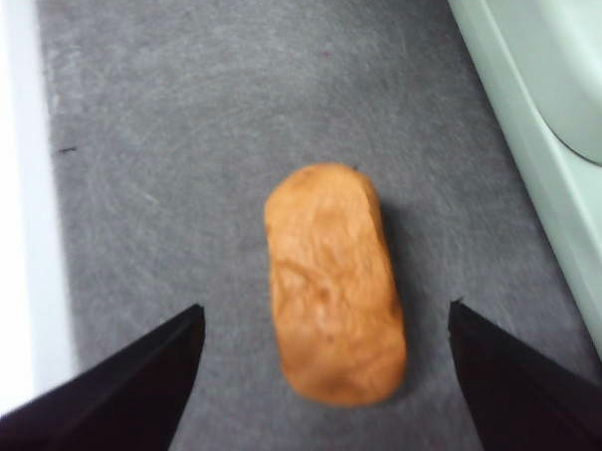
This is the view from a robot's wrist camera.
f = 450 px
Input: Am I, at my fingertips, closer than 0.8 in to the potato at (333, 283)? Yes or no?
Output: no
